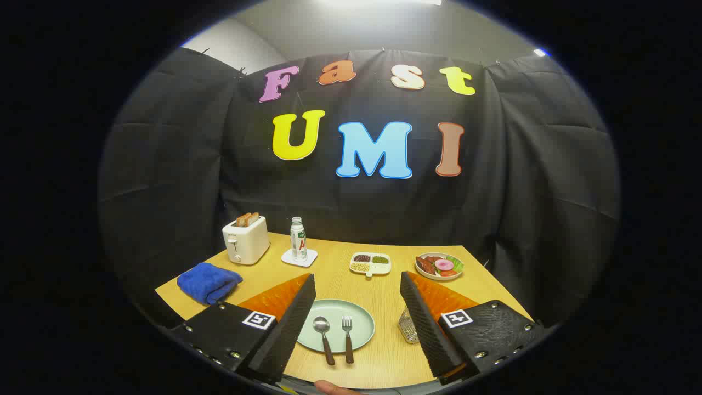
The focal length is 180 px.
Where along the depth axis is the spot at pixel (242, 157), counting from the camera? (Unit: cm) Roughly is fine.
Its depth is about 94 centimetres.
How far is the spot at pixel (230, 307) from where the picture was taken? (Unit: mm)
About 62 millimetres from the camera.
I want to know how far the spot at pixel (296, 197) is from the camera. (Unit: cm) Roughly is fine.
Its depth is about 92 centimetres.
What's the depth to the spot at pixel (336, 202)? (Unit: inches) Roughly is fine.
35 inches, roughly.
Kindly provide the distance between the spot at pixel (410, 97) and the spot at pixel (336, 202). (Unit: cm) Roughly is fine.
About 76 centimetres, straight-line.
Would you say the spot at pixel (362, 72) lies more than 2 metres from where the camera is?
no
